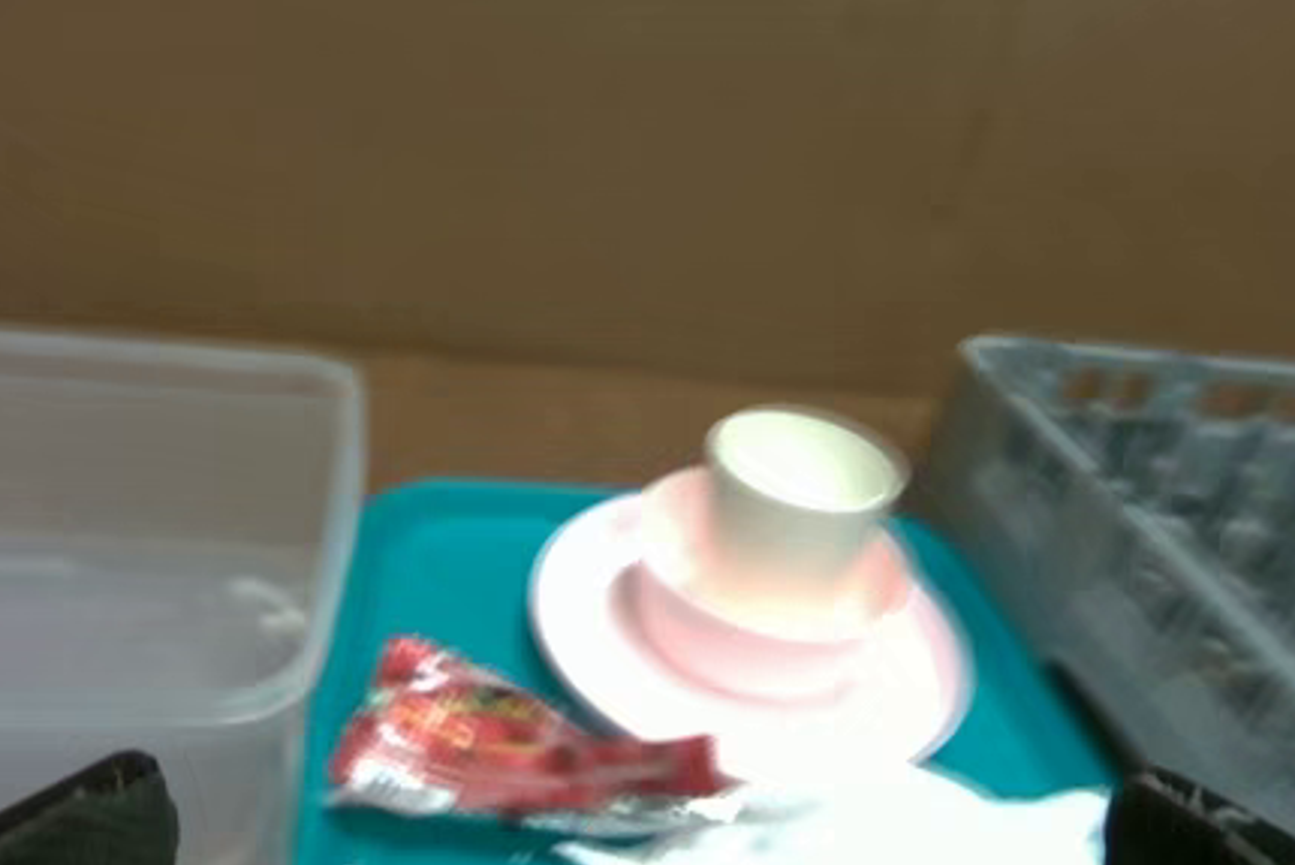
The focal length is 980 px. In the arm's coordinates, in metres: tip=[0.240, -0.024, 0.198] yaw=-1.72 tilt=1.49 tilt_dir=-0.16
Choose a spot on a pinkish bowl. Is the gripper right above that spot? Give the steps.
Pinkish bowl: pixel (778, 649)
Spot straight below the gripper: below the image
Offset right in the image ≈ 0.082 m
Offset up in the image ≈ 0.221 m
Image right, in the arm's axes = (cos(yaw), sin(yaw)) = (cos(-1.72), sin(-1.72)) = (-0.149, -0.989)
Image up, in the arm's axes = (-sin(yaw), cos(yaw)) = (0.989, -0.149)
Move = offset right · image right + offset up · image up = 0.082 · (-0.149, -0.989) + 0.221 · (0.989, -0.149) = (0.206, -0.114) m
Target = tip + move = (0.240, -0.024) + (0.206, -0.114) = (0.446, -0.138) m
Length of the move = √(0.206² + (-0.114)²) = 0.235 m
Lined up (within 0.02 m)? 0.235 ≥ 0.02, so no
